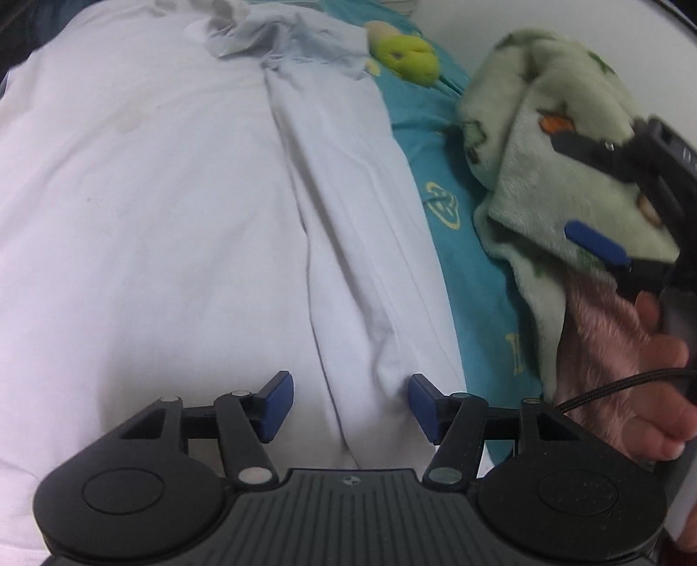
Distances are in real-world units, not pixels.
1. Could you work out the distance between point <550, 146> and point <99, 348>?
42.5 centimeters.
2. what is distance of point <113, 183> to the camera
13.3 centimeters.
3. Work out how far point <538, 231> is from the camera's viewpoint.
30.0 centimeters.
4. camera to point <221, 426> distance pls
8.0 centimeters.
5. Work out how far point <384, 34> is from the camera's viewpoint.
42.2 centimeters.
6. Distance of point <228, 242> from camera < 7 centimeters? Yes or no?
No.
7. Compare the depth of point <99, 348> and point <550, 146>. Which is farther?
Point <550, 146>.
